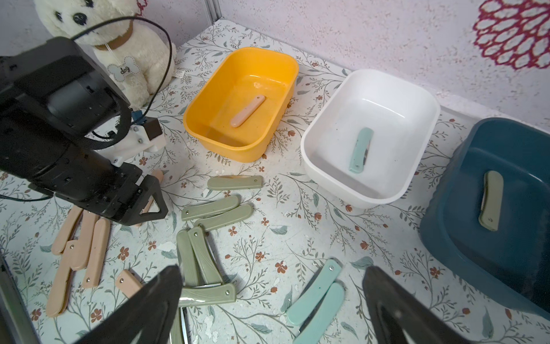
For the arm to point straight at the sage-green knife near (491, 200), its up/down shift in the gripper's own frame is 3 inches down.
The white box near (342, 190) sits 8 inches from the gripper's fingertips.
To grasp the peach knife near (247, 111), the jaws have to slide left.
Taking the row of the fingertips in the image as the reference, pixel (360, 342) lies below it.
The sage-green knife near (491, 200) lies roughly 16 inches from the fingertips.
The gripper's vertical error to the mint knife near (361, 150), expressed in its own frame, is 2 inches down.
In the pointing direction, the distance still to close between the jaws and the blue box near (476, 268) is 3 inches.
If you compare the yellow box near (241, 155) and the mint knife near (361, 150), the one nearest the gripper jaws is the yellow box.
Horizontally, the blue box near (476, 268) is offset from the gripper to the right.
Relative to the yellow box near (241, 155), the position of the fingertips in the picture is lower.
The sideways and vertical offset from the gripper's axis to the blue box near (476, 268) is 9 inches right and 4 inches down.
